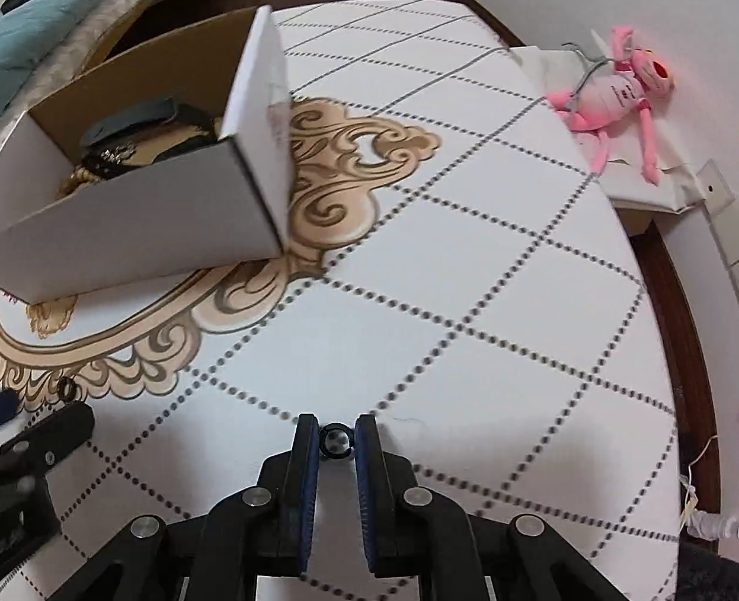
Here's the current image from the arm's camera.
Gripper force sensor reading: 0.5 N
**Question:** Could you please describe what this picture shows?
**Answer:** A black gripper holds a small dark ring-shaped object above a patterned white surface, with an open box of items at the upper left and a pink plush toy at the upper right.

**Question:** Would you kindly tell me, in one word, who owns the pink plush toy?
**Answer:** Unknown

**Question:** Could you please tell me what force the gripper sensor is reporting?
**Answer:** The gripper force sensor is reporting 0.5 N.

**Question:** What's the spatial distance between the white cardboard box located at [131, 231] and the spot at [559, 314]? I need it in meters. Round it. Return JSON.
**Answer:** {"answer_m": 0.18}

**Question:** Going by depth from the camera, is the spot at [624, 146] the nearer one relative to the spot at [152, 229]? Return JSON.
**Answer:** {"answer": false}

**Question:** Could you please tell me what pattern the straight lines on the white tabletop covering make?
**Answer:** Dotted diamond lattice

